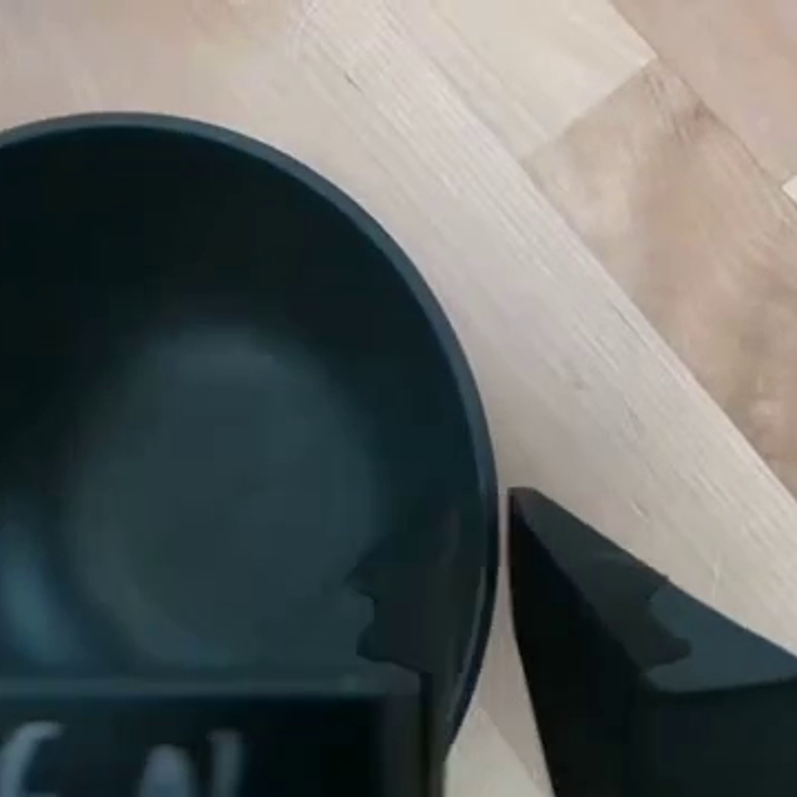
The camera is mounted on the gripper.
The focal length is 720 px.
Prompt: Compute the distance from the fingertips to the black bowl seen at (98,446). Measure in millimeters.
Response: 105

